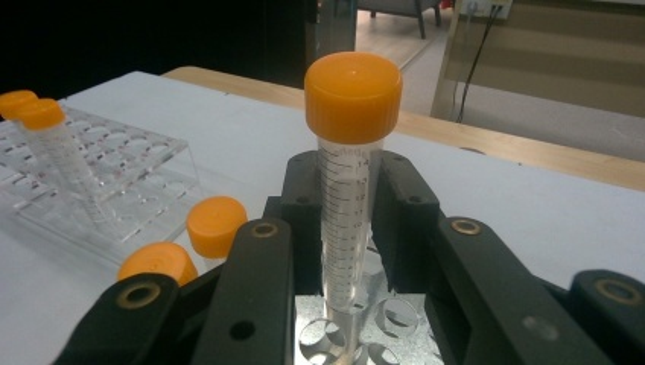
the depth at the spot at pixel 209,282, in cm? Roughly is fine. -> Close to 7cm.
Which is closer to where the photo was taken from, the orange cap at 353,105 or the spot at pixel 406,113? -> Going with the orange cap at 353,105.
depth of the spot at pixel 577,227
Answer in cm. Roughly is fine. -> Looks like 28cm.
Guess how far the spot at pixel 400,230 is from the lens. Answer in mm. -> It's about 75mm away.
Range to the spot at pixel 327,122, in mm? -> Depth: 65mm.
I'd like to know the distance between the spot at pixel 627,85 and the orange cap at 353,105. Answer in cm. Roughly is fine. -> About 155cm apart.
